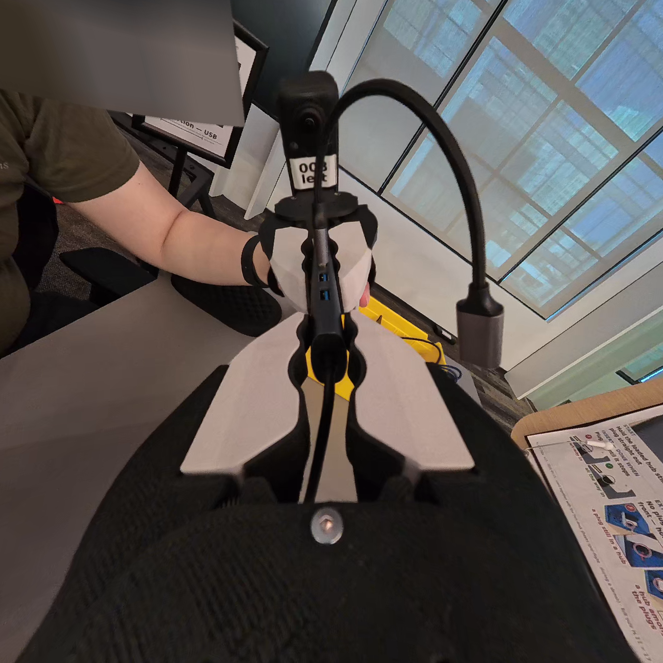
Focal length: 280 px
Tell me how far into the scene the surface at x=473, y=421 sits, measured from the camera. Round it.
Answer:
Around 7 cm.
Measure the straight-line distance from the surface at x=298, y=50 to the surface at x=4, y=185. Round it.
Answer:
Around 127 cm.
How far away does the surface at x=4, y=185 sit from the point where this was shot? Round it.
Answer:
Around 27 cm.
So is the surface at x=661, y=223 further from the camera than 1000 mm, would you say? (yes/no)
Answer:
Yes.
